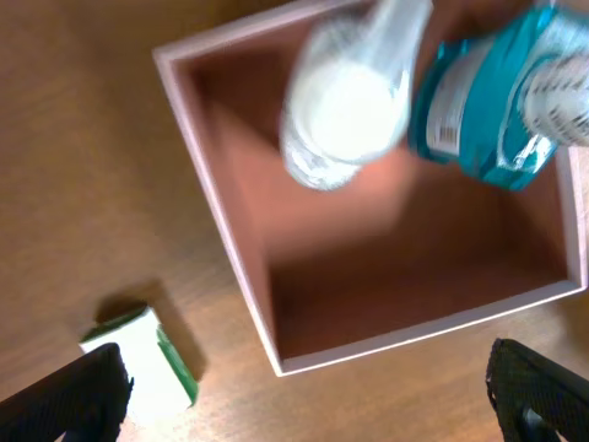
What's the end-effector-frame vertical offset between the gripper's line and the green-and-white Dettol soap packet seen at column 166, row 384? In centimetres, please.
18.3 centimeters down
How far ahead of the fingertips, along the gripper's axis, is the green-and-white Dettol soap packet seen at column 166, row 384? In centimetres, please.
15.6 centimeters
